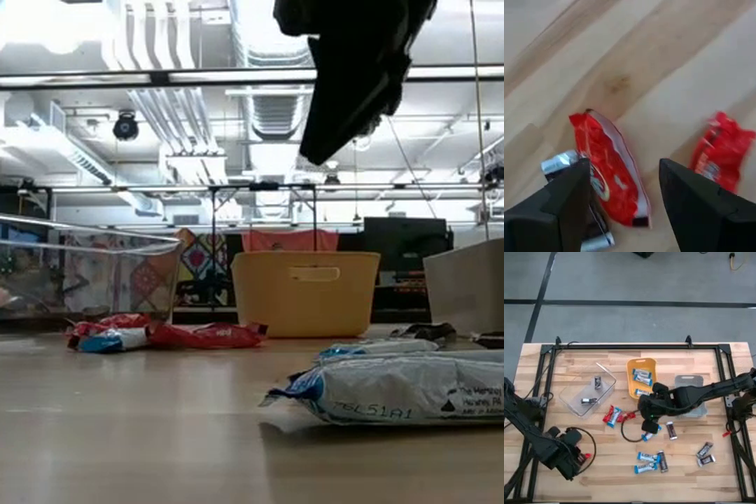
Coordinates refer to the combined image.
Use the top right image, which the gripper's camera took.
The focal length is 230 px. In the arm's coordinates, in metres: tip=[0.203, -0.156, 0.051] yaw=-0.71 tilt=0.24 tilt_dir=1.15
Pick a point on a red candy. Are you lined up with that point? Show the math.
Red candy: pixel (613, 175)
Going straight down, the gripper lands at: (624, 149)
Offset right in the picture ≈ -0.007 m
Offset up in the picture ≈ -0.016 m
Picture right, in the arm's axes = (cos(yaw), sin(yaw)) = (cos(-0.71), sin(-0.71)) = (0.758, -0.652)
Picture up, in the arm's axes = (-sin(yaw), cos(yaw)) = (0.652, 0.758)
Move = offset right × picture right + offset up × picture up = -0.007 × (0.758, -0.652) + (-0.016) × (0.652, 0.758) = (-0.016, -0.008) m
Goal = tip + move = (0.203, -0.156) + (-0.016, -0.008) = (0.187, -0.164) m
Length of the move = √((-0.016)² + (-0.008)²) = 0.018 m
Lined up (within 0.02 m)? 0.018 < 0.02, so yes
